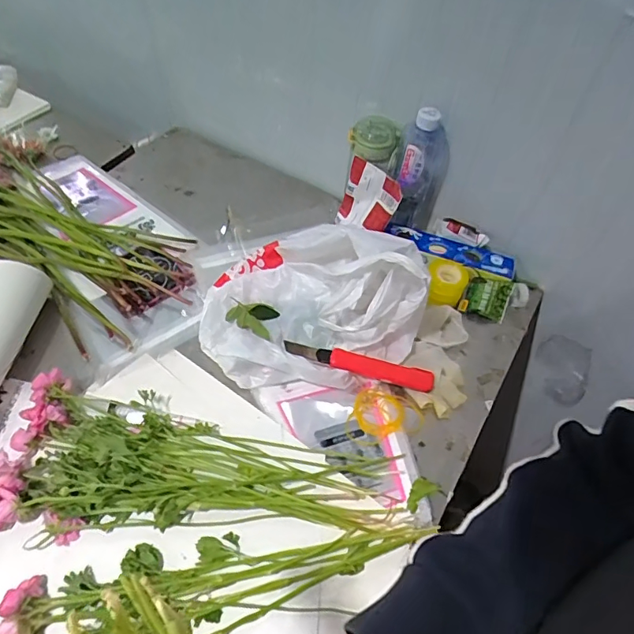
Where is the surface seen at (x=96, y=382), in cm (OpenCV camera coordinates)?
(-29.8, 8.8, 66.4)

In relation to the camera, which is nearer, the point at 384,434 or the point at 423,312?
the point at 384,434

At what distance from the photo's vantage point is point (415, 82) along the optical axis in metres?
0.778

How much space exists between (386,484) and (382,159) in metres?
0.489

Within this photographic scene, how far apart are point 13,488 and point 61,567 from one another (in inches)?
3.90

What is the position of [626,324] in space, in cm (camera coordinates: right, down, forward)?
(47.7, 1.2, 75.6)

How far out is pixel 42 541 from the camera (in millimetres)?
531

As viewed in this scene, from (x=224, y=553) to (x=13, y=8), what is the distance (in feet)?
4.640

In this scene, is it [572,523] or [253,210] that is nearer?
[572,523]

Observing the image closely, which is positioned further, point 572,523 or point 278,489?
point 278,489

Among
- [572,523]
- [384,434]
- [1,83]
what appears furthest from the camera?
[1,83]

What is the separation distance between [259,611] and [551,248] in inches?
25.32

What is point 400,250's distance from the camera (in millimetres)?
619

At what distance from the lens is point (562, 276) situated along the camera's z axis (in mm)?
782

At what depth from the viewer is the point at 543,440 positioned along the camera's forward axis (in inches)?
40.79

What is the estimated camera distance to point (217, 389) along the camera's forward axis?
66.9cm

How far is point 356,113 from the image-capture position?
95.1 cm

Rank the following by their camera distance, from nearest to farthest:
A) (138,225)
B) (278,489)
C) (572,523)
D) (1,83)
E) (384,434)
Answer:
1. (572,523)
2. (278,489)
3. (384,434)
4. (138,225)
5. (1,83)

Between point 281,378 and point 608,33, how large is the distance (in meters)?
0.529

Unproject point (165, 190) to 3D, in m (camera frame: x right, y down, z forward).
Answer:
(-0.291, -0.244, 0.947)

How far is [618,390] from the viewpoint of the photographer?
82.8cm

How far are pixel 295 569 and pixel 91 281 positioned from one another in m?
0.519

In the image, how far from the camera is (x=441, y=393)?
67.4 centimetres
